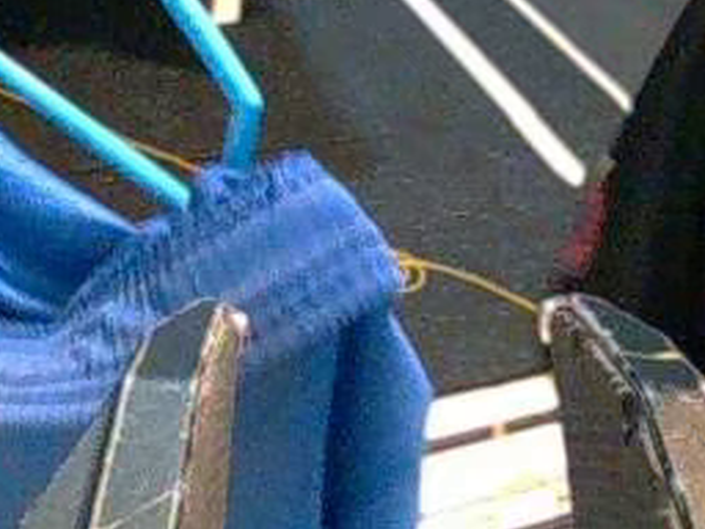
The distance between the lens and the surface at (133, 433) is nine centimetres.
From where the picture was taken, the surface at (598, 276) is about fifty-five centimetres away.
From the viewpoint of this photo, the surface at (695, 455) is nine centimetres away.
The depth of the surface at (698, 472) is eight centimetres.
The surface at (656, 511) lies at a distance from the surface at (144, 345) of about four centimetres.
The distance from the camera to the surface at (656, 511) is nine centimetres.
The camera is separated from the surface at (144, 345) by ten centimetres.
The Euclidean distance from the surface at (133, 433) to the surface at (698, 472) measures four centimetres.
